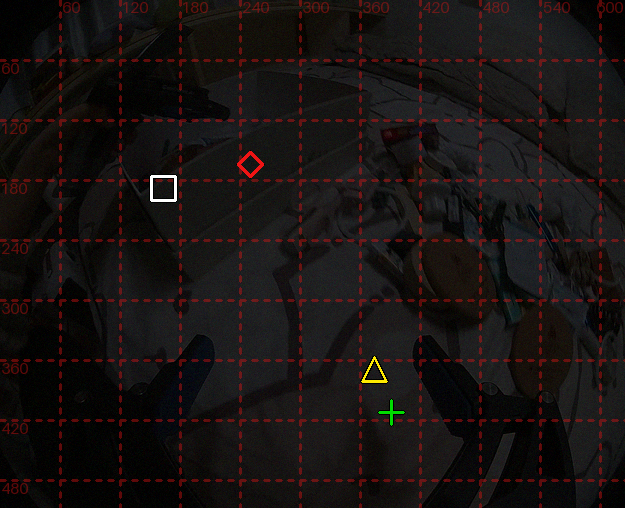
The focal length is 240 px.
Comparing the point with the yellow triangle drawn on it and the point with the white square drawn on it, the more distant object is the point with the yellow triangle drawn on it.
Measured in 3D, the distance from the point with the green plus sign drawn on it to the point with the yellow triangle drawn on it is 0.038m.
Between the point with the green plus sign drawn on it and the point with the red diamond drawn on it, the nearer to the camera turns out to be the point with the green plus sign drawn on it.
